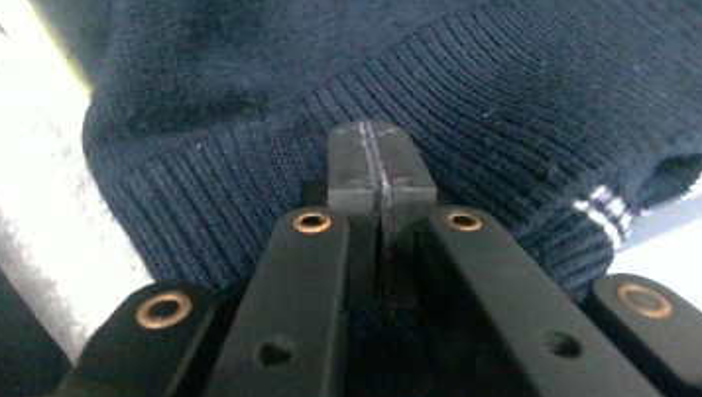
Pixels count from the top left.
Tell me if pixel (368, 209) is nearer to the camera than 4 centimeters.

nope

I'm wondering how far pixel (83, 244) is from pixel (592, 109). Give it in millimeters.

187 millimeters

